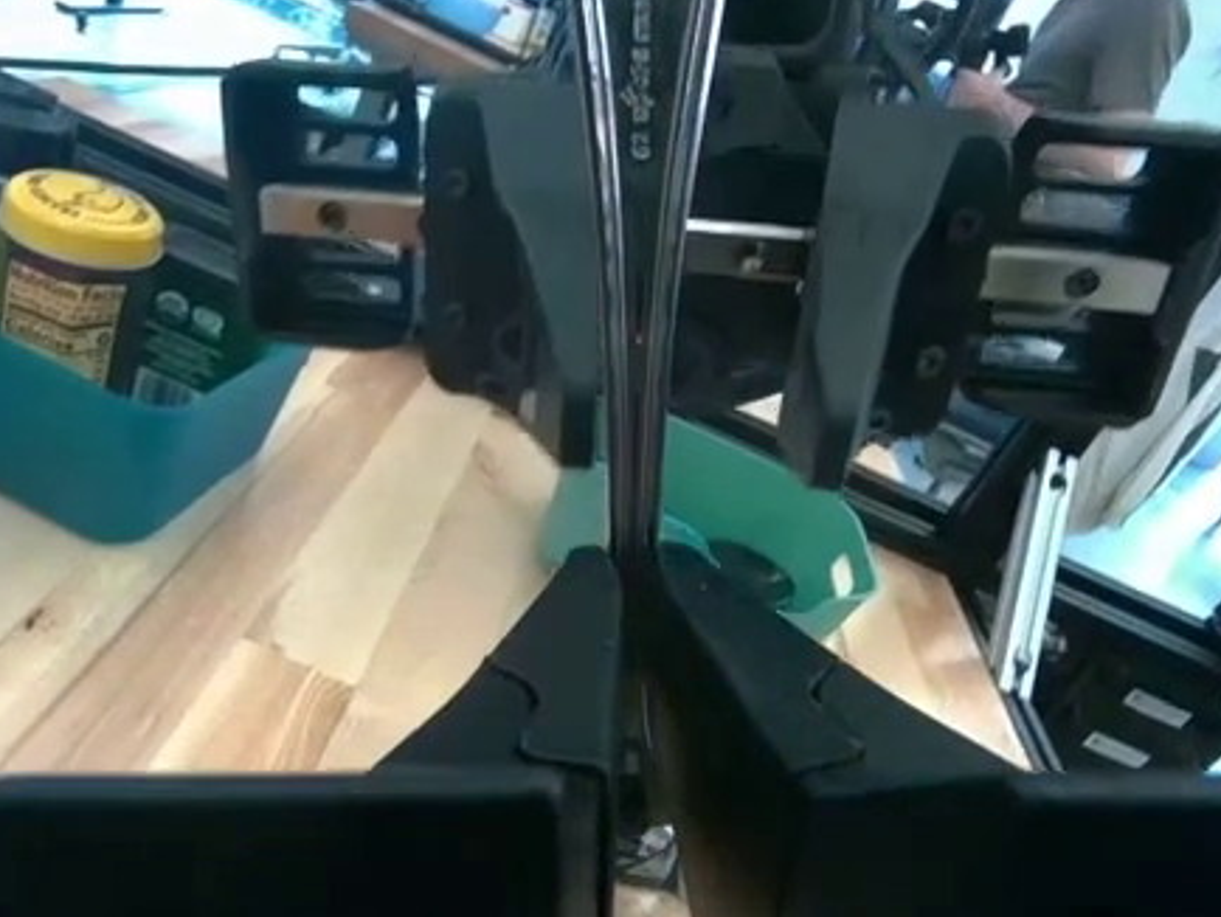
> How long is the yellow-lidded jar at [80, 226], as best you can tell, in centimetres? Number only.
6.2
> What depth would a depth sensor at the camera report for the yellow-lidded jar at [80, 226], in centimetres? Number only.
28.8
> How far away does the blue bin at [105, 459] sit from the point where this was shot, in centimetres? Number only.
30.5
